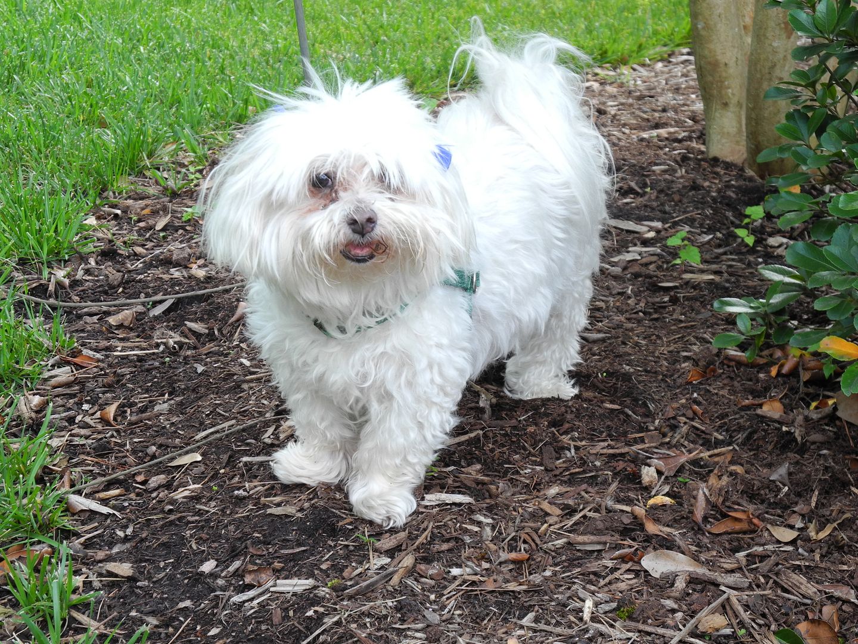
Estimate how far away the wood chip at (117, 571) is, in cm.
250.4
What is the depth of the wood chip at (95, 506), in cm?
275.0
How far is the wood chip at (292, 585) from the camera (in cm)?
246.1
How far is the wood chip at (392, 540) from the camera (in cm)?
264.8
